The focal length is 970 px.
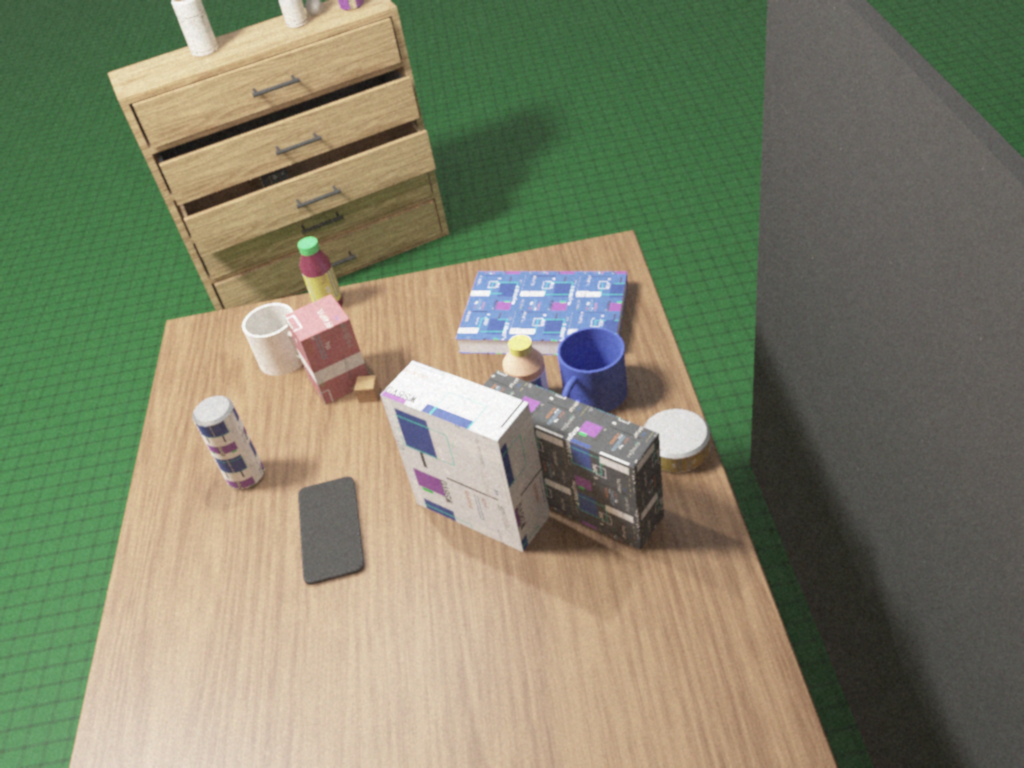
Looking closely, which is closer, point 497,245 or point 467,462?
point 467,462

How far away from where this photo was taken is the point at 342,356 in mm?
1374

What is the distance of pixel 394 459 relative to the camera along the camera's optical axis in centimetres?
131.1

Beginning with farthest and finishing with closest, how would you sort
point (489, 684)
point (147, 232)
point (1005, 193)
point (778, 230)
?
point (147, 232)
point (778, 230)
point (489, 684)
point (1005, 193)

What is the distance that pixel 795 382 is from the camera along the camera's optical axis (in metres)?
1.608

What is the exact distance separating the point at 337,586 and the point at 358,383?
0.328 meters

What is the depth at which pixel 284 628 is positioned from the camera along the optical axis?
1.142 metres

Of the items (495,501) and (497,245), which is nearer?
(495,501)

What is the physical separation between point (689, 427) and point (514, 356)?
245 mm

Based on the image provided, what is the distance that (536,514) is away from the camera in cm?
117.0

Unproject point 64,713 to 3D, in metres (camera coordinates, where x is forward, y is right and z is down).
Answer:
(1.877, -0.869, 0.640)

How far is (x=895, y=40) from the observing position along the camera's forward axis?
1.024 meters

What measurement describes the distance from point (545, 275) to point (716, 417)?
82.7 cm

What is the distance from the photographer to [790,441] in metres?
1.710

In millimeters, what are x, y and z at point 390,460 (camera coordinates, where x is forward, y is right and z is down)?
(1311, -165, 104)

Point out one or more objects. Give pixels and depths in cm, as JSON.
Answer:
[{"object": "can", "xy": [228, 442], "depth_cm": 124.7}]

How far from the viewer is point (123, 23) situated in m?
4.453

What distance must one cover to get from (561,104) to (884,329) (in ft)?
7.646
